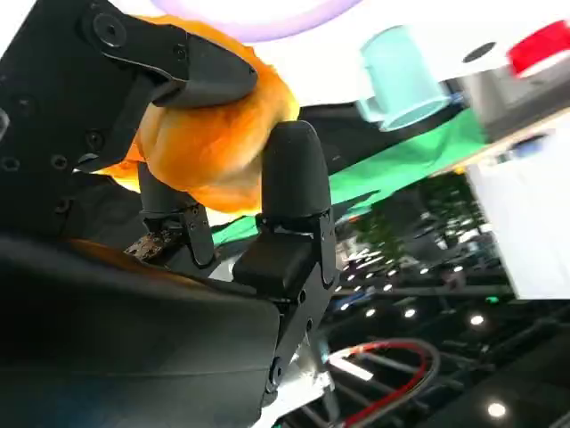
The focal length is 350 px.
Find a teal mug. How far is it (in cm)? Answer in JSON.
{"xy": [408, 95], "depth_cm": 36.7}
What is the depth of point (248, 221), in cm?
86.9
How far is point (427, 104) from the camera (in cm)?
39.2
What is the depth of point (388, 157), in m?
0.973
